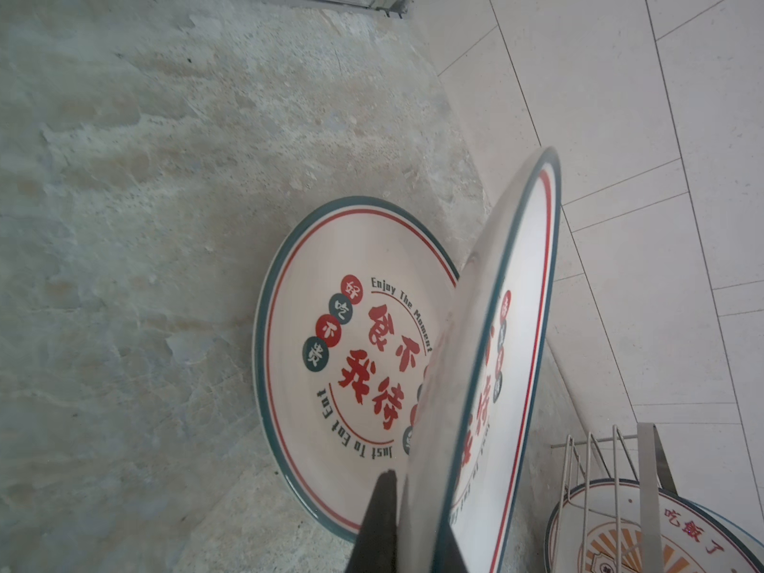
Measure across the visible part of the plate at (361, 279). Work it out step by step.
Actual size ~ 16.4 cm
Opposite edges: (301, 501), (382, 200)
Size in pixels = sqrt((382 - 301)**2 + (501 - 200)**2) = 312 px
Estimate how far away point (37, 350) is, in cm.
10.9
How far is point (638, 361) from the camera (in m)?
0.48
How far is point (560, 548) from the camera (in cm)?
32.3
